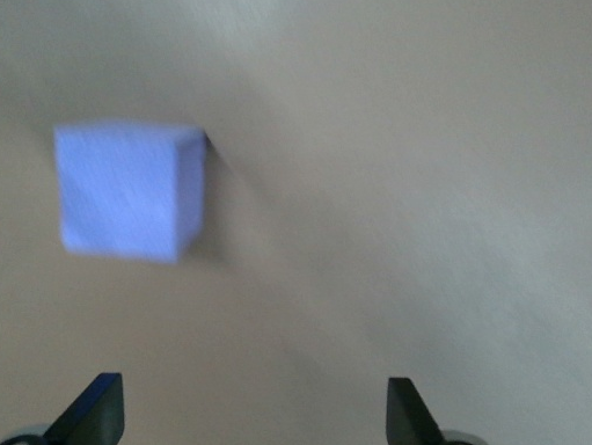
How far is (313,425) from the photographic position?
1.050 ft

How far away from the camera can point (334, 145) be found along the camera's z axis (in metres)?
0.266

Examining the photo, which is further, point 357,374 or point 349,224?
point 357,374

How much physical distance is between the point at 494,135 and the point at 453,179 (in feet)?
0.109

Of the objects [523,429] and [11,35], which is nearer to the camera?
[11,35]

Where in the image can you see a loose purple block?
(131, 191)

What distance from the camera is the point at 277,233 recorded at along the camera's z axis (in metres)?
0.281

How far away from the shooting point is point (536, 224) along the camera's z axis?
0.912ft

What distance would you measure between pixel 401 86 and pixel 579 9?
0.330ft

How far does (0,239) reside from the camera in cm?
28.6

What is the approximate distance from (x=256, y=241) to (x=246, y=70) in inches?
4.03

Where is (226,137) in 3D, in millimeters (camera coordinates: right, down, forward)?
(-41, -50, 266)

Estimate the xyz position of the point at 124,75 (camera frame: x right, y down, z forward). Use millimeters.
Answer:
(-99, -85, 257)

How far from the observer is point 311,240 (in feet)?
0.927

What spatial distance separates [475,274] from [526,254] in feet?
0.108

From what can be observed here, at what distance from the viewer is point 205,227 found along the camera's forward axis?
0.923 ft

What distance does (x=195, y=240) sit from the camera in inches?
11.17
